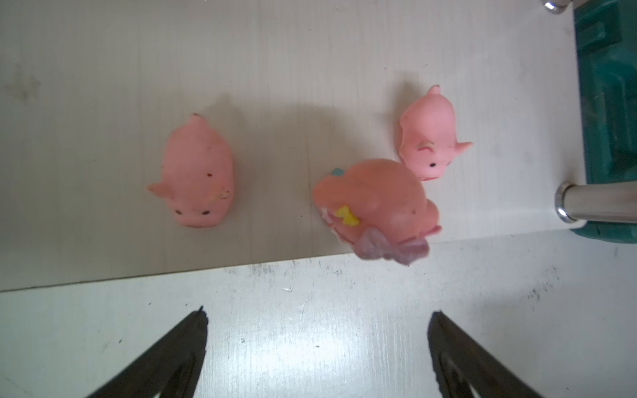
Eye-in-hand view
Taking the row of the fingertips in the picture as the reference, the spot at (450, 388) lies below it.
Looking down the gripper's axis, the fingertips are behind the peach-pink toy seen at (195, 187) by 0.03 m.
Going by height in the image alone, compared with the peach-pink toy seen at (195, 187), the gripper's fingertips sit lower.
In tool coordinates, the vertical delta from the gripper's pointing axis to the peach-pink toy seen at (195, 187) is 0.05 m up.
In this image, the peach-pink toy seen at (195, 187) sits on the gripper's left.
